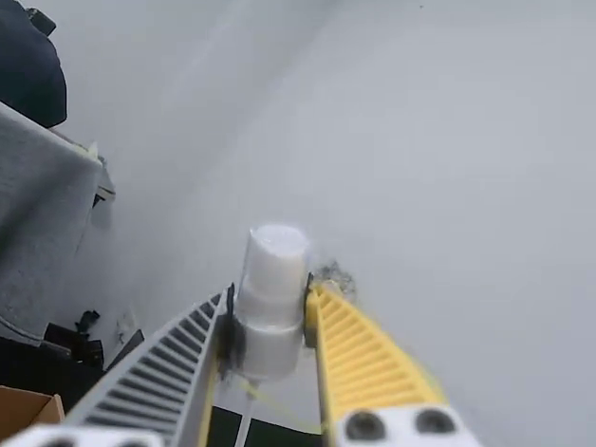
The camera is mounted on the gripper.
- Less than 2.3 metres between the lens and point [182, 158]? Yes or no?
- Yes
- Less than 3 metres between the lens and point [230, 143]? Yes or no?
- Yes
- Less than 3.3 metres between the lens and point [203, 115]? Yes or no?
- Yes
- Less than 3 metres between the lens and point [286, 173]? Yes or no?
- Yes
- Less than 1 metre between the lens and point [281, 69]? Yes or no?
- No
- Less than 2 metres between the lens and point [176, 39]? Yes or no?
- Yes
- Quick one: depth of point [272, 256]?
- The estimated depth of point [272, 256] from the camera is 0.12 metres.
